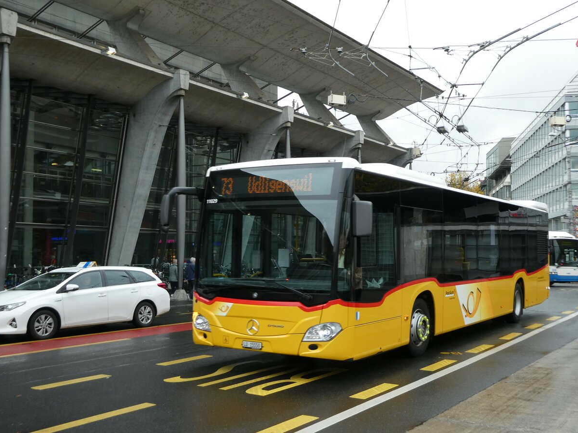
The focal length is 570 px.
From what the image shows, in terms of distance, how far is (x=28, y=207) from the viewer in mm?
22558

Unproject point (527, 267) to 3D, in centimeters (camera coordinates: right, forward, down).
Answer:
(598, 1441, 129)

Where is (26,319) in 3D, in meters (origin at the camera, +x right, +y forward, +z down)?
(-5.17, 11.30, 2.02)

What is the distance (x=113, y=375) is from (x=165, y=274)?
58.8 ft

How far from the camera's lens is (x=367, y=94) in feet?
118

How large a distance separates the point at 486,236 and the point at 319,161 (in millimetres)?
5821

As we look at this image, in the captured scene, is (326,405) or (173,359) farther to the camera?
(173,359)

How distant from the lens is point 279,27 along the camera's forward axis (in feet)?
85.2

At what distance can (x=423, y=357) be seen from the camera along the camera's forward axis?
9298 mm

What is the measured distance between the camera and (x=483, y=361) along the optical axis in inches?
351

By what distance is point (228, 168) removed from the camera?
809 centimetres

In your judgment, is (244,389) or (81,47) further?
(81,47)

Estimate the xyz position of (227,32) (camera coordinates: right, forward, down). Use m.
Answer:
(-2.76, 25.62, -8.23)

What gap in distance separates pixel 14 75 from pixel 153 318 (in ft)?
40.3

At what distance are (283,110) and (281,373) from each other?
893 inches

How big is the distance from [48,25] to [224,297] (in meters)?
20.3

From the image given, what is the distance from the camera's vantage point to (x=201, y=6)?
77.2 feet

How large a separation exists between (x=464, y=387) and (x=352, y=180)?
2.95m

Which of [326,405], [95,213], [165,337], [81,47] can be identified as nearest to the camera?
[326,405]

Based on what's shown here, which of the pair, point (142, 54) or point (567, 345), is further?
point (142, 54)

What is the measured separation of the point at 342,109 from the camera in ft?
119

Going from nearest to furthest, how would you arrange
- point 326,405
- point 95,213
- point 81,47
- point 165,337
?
point 326,405 < point 165,337 < point 81,47 < point 95,213

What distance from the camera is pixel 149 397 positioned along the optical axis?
659 cm
